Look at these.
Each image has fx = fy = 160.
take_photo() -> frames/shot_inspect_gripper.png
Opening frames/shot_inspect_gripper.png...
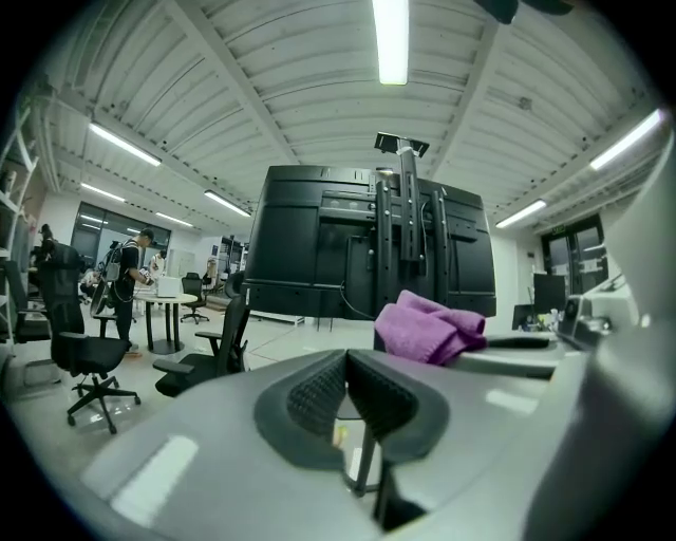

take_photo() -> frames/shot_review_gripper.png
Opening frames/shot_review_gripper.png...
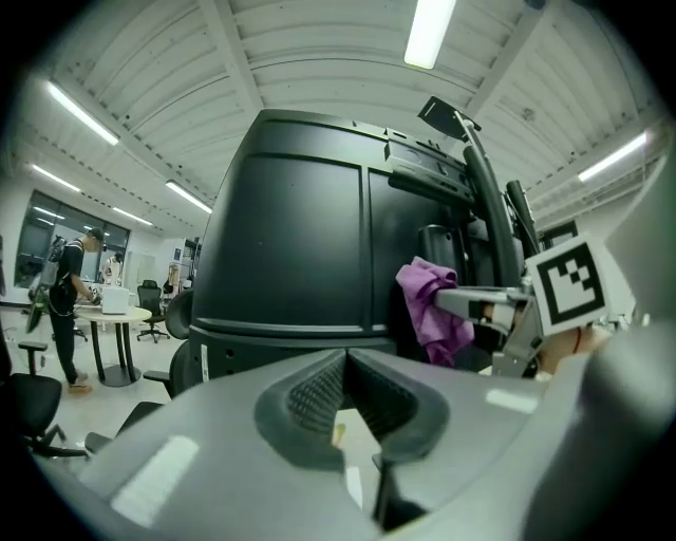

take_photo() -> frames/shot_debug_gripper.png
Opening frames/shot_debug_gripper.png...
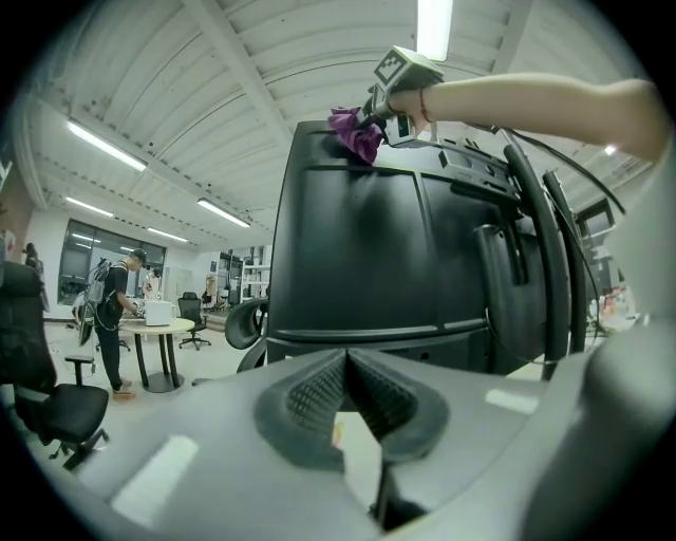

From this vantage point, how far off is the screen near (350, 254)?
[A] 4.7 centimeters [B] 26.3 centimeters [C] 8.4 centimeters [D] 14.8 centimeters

B

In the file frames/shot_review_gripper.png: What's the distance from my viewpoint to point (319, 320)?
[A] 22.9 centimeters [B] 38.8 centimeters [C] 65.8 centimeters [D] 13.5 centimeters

A

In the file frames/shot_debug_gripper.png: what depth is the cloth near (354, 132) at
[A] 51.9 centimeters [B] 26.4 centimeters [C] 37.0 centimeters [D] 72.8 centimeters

B

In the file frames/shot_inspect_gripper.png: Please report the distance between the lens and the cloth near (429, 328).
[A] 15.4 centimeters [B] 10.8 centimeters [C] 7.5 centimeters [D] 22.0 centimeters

B

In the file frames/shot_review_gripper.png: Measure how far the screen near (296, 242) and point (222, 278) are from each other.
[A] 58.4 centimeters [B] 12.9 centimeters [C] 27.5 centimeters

B

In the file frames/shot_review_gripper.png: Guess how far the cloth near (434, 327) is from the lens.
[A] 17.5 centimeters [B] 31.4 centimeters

A

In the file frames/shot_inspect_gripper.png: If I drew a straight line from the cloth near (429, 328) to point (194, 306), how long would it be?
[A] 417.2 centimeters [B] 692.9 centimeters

A

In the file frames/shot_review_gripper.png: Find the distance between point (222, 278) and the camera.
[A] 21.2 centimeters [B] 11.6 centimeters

A

